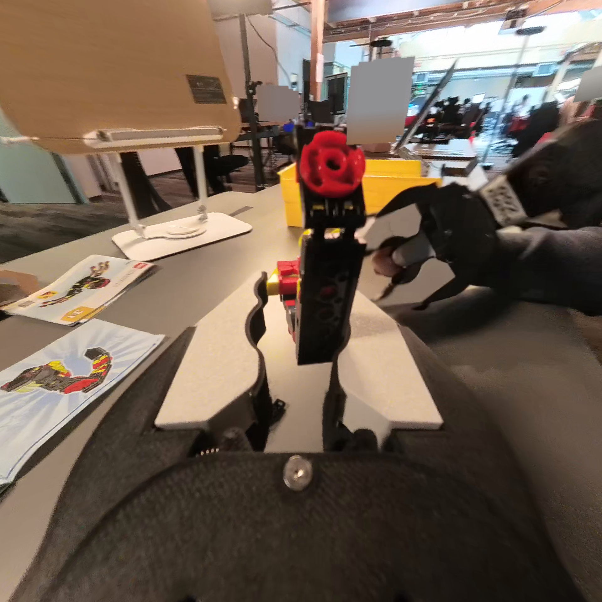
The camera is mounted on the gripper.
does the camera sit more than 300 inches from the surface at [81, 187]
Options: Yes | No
No

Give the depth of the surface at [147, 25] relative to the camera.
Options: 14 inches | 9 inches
14 inches

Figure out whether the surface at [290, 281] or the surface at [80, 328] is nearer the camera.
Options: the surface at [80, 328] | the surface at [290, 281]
the surface at [290, 281]

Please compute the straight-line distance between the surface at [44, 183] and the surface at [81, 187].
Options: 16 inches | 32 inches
16 inches

